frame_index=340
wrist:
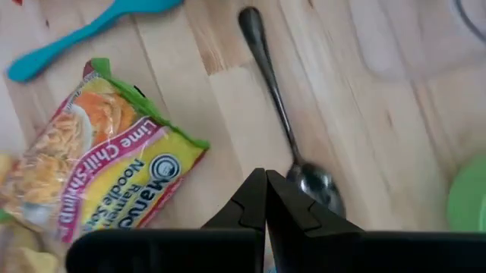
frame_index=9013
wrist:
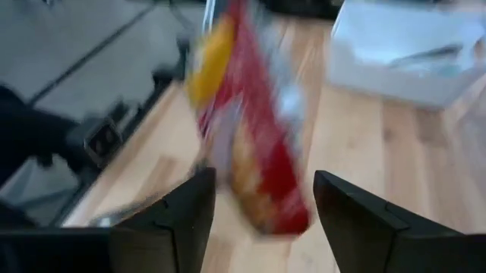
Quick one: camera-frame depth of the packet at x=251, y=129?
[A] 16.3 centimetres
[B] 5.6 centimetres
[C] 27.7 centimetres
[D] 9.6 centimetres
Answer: D
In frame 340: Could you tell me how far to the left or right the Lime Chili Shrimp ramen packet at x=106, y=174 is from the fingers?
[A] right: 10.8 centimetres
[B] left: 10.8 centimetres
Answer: B
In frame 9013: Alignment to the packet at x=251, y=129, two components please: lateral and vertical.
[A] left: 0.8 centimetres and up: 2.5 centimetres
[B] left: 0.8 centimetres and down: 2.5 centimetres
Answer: A
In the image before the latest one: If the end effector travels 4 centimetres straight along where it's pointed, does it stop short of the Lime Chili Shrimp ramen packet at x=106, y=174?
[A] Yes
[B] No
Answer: A
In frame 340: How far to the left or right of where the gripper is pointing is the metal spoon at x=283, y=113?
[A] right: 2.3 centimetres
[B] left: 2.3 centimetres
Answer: A
